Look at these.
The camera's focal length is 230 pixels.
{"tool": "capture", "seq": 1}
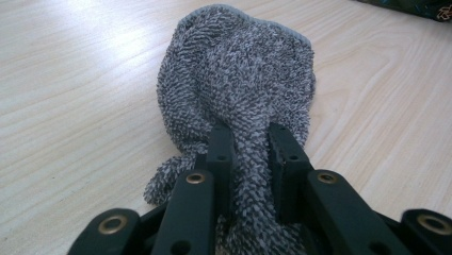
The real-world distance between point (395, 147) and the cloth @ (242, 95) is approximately 5 inches.
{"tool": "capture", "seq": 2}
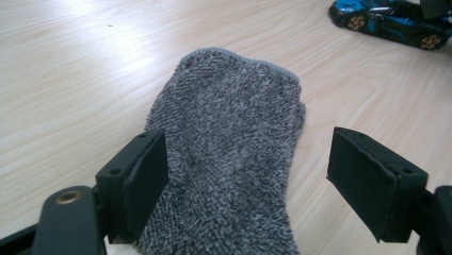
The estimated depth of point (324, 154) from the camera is 7 inches.
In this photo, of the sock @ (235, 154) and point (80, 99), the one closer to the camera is the sock @ (235, 154).
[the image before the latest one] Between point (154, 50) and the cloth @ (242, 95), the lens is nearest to the cloth @ (242, 95).
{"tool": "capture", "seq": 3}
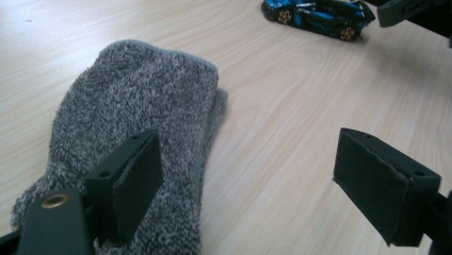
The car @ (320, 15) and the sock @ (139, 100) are 11 inches apart.
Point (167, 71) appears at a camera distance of 6 inches.
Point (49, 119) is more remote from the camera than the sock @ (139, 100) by 1 inch.
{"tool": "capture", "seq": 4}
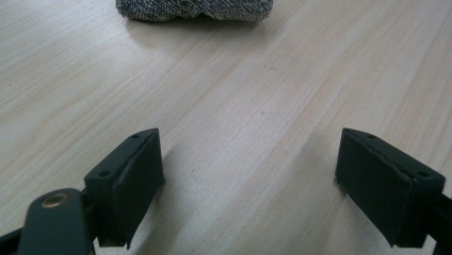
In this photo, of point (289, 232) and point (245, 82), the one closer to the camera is point (289, 232).
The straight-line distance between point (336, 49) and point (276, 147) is 3 inches.
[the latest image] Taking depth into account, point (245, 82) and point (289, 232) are 3 inches apart.
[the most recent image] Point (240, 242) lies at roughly 4 inches from the camera.
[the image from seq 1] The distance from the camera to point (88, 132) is 5 inches.
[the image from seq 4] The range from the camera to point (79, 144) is 4 inches.
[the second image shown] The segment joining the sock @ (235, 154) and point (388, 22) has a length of 11 inches.
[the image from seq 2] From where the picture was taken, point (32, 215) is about 5 inches away.
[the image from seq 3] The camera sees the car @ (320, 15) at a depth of 12 inches.
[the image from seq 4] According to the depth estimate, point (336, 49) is 6 inches from the camera.
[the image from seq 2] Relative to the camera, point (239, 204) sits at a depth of 4 inches.
